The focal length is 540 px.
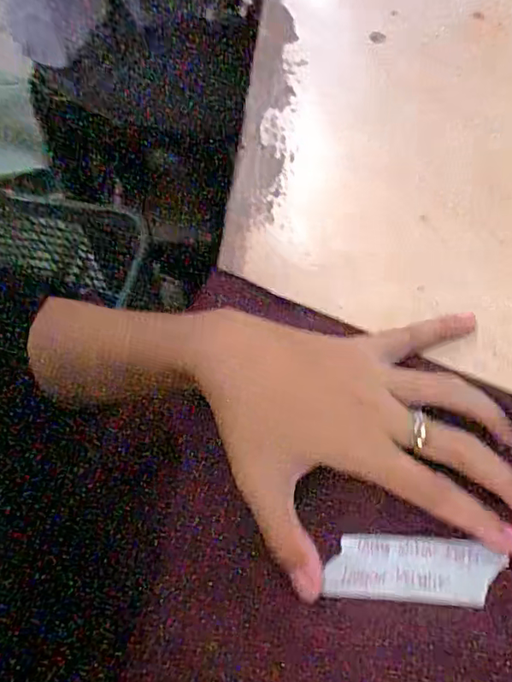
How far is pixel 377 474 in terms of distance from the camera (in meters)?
0.237

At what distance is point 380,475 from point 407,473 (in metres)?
0.012

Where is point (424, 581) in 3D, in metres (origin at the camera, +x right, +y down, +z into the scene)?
(0.073, 0.105, 0.229)

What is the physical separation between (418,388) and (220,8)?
45.4cm

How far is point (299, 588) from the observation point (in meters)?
0.231

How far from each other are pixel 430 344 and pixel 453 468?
0.067m

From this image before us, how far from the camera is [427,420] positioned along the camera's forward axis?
0.238 metres

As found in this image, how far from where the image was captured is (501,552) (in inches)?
8.87

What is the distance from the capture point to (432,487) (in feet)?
0.766

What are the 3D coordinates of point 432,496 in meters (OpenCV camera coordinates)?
(0.078, 0.069, 0.233)

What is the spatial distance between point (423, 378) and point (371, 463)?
0.154ft

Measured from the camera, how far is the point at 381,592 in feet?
0.754

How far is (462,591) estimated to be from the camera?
0.224 m

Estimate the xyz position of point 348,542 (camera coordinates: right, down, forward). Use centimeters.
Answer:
(4.2, 9.1, 24.0)

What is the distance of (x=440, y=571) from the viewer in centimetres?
22.9

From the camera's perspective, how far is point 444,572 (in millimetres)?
228
